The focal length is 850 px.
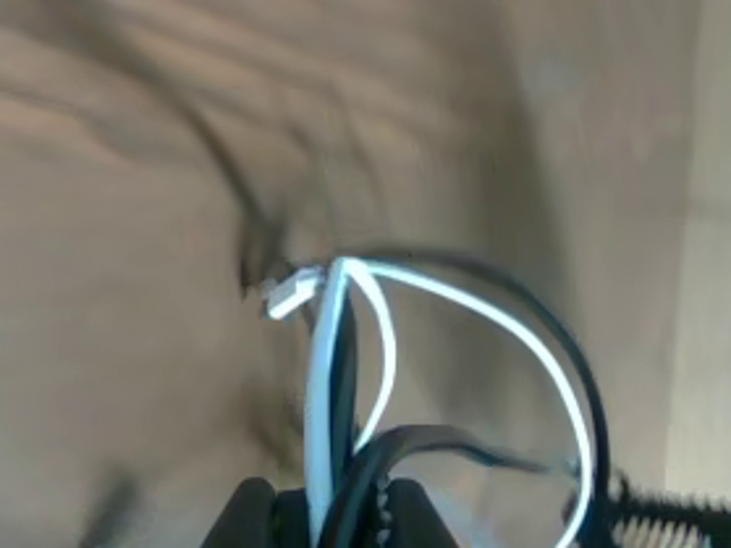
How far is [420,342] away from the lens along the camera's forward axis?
39.7 cm

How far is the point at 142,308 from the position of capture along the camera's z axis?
23.8 centimetres

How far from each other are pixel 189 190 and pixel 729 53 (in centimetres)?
82.7

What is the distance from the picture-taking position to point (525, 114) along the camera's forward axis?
483mm

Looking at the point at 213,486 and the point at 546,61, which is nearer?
the point at 213,486

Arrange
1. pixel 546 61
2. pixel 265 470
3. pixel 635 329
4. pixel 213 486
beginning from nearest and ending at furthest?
pixel 213 486, pixel 265 470, pixel 546 61, pixel 635 329

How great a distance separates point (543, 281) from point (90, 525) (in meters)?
0.368

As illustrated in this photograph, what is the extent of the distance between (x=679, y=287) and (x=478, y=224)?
587mm

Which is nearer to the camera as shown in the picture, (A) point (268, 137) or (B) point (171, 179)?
(B) point (171, 179)

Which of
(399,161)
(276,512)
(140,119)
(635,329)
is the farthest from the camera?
(635,329)

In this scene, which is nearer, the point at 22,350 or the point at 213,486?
the point at 22,350

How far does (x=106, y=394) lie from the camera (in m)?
0.229

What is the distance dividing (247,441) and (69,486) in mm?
76

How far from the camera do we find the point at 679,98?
86.6cm

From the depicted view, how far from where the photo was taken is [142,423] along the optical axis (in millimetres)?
243

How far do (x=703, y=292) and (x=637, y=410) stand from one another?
20.5 centimetres

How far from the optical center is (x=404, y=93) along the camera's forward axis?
35.8 cm

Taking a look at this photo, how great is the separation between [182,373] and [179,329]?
0.014 meters

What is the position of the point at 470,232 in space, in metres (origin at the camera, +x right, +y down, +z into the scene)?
(0.052, -0.022, 0.433)

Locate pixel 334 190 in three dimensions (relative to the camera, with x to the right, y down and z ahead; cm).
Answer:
(-1.2, -3.1, 31.7)

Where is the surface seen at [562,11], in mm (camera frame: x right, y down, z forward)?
(120, -161, 520)

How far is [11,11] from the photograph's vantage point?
0.620 feet

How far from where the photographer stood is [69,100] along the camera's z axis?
206 millimetres
